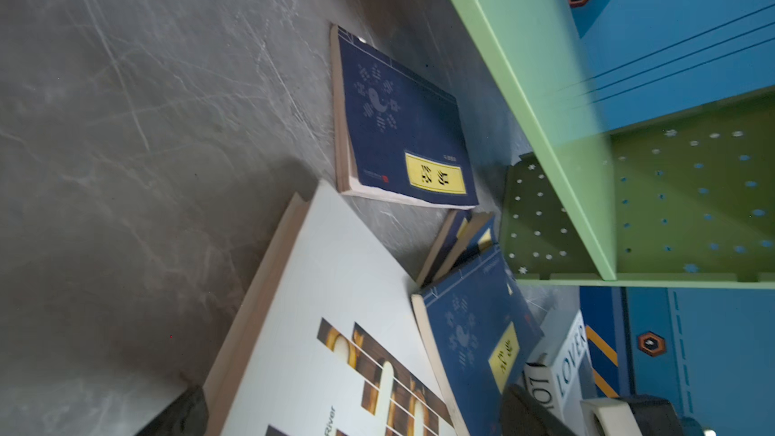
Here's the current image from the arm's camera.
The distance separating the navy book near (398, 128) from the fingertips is 238 mm.
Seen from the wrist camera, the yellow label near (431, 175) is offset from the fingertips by 80 mm right.
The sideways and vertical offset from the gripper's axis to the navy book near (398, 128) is 43 mm right and 41 mm up.
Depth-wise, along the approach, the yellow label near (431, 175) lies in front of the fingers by 237 mm.
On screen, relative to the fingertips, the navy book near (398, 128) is higher.
